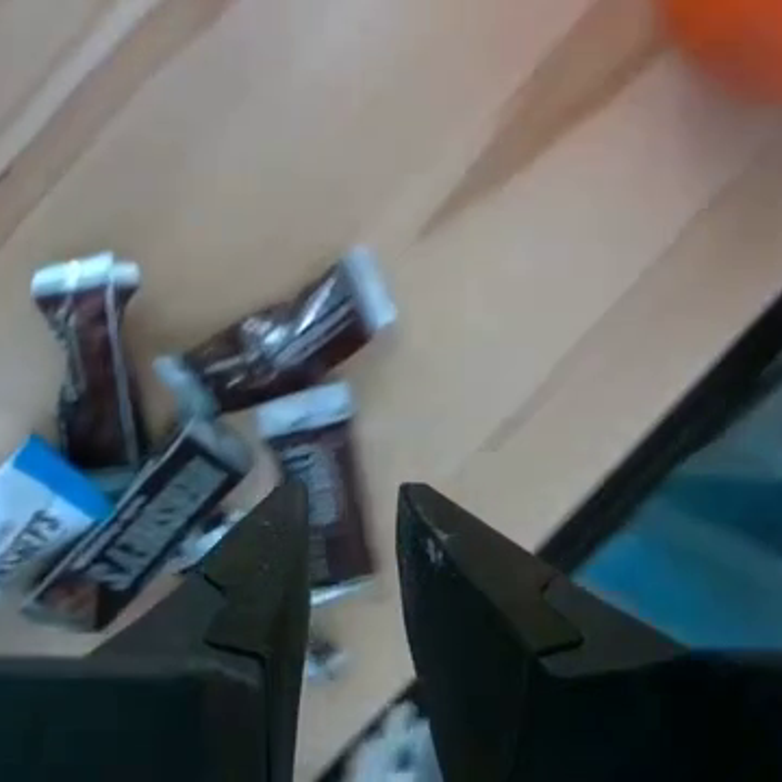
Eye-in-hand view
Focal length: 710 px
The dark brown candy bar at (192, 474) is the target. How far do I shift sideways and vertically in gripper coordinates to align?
4.3 cm to the left / 4.4 cm down

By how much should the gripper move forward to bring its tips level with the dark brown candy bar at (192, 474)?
10.5 cm

